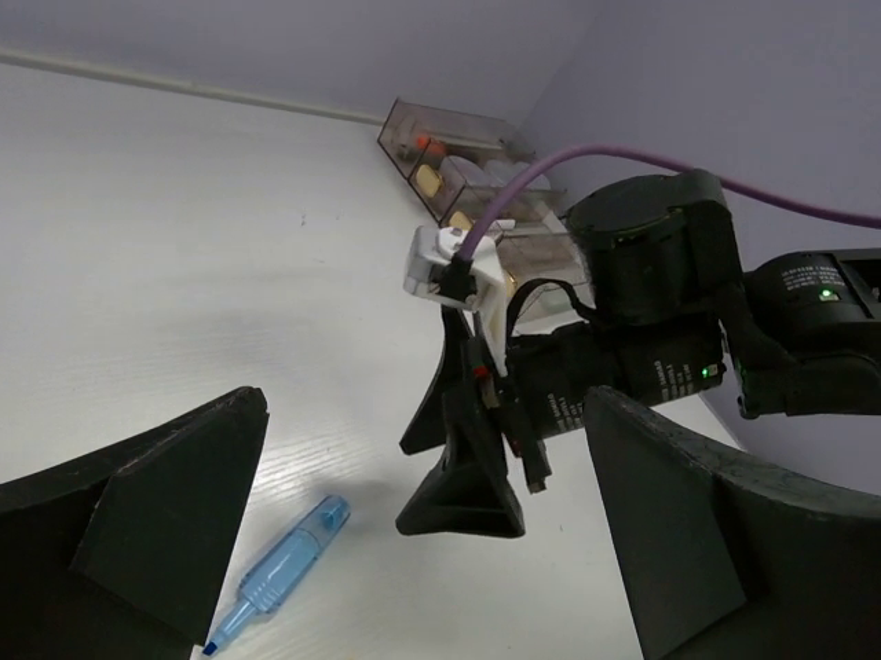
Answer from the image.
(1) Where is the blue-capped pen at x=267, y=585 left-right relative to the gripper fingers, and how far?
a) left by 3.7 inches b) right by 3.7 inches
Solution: a
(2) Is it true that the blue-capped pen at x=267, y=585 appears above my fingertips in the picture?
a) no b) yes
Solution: a
